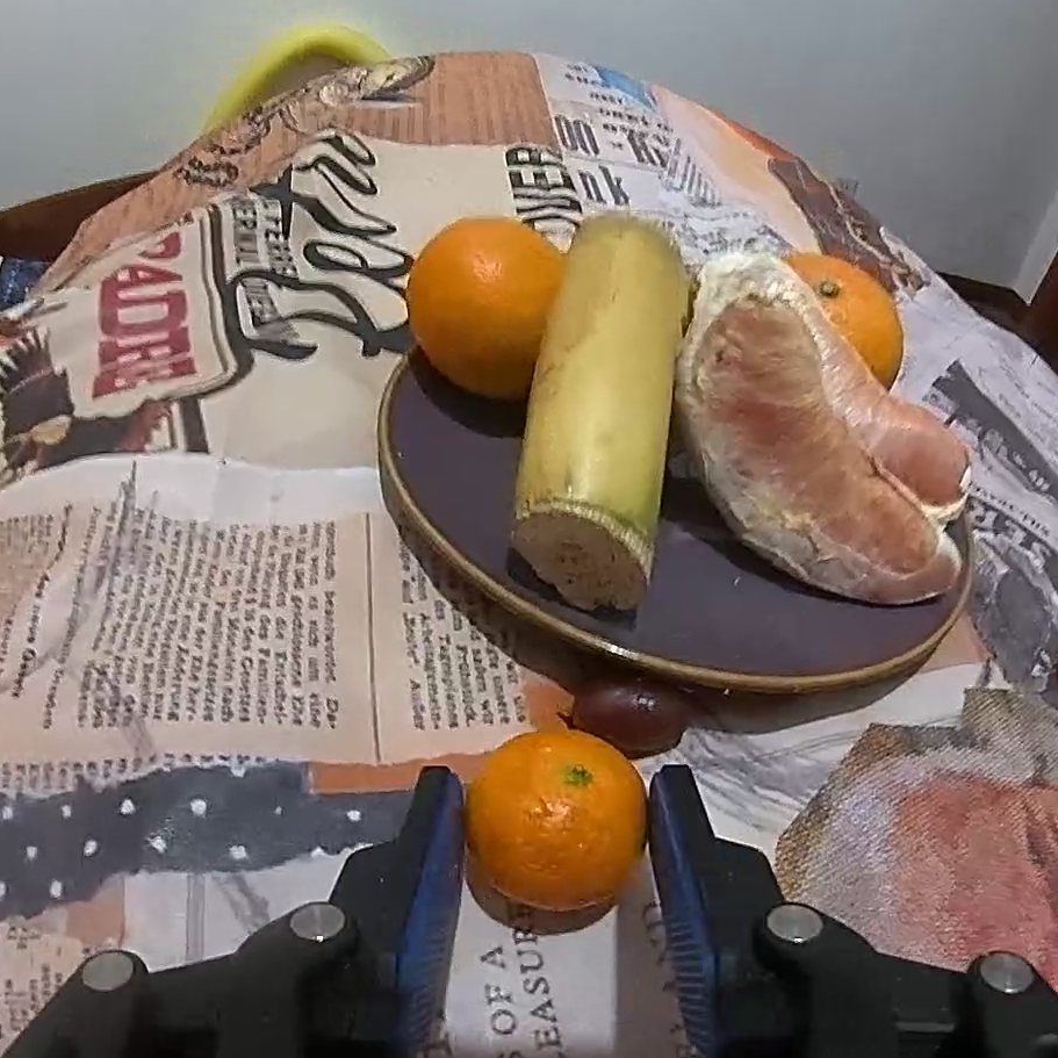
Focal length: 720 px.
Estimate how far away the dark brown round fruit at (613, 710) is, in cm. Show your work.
Physical span ≈ 2.7 cm
Opposite edges: (574, 697), (683, 733)
Span in pixels = sqrt((683 - 574)^2 + (733 - 697)^2) = 115 px
Distance = focal length * physical span / span in pixels = 720 * 2.7 / 115 = 16.9 cm
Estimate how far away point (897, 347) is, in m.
0.224
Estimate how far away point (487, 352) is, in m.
0.202
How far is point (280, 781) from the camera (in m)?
0.138
